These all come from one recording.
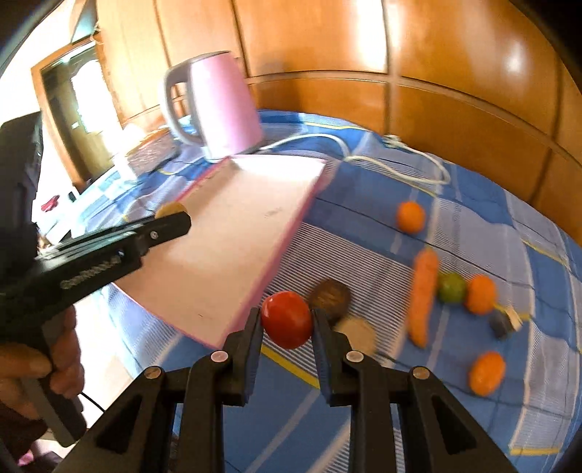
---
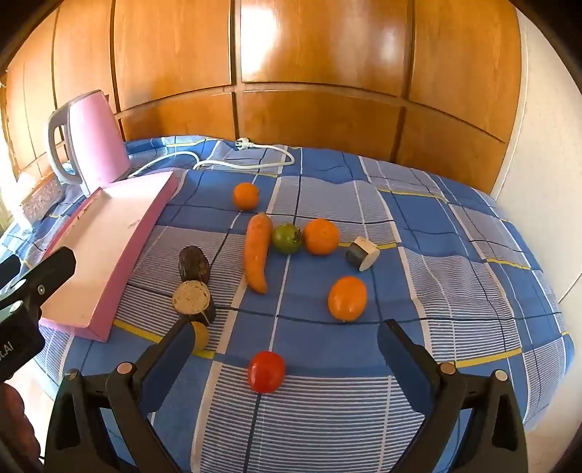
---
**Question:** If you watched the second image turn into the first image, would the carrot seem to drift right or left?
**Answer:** Right.

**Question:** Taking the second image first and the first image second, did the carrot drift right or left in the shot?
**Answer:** Right.

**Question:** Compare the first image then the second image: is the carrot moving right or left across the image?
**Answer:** Left.

